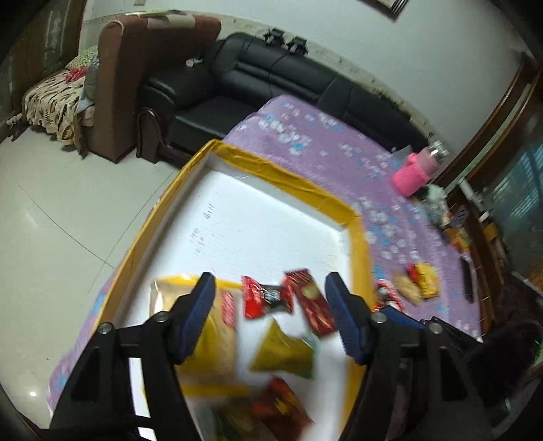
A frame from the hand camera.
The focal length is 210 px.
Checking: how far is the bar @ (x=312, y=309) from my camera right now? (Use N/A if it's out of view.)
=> roughly 19 centimetres
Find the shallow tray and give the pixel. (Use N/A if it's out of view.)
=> (x=288, y=176)
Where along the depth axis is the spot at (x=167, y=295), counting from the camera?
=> roughly 13 centimetres
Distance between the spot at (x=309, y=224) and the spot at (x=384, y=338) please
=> roughly 21 centimetres
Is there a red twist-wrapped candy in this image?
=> yes
